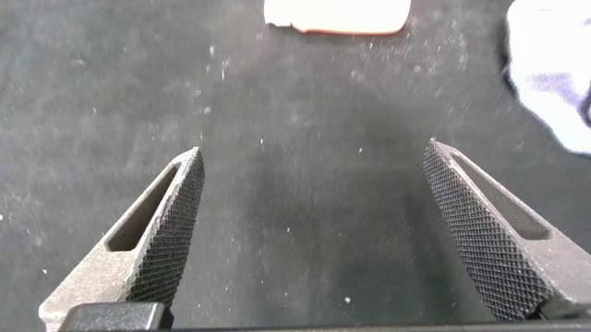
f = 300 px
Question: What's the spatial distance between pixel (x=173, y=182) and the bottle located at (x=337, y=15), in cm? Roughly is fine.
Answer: Looks like 20 centimeters.

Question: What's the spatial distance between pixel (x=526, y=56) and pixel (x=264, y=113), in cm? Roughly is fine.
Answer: Looks like 20 centimeters.

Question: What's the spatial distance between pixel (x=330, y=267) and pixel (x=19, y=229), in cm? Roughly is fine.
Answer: Looks like 21 centimeters.

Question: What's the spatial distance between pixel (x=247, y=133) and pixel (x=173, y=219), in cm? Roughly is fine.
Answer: Looks like 14 centimeters.

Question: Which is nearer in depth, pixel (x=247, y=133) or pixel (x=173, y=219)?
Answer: Pixel (x=173, y=219) is nearer.

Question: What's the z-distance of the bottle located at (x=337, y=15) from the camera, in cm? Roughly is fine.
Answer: Around 24 centimeters.

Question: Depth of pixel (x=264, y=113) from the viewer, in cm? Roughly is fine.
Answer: The camera is 23 centimeters from pixel (x=264, y=113).

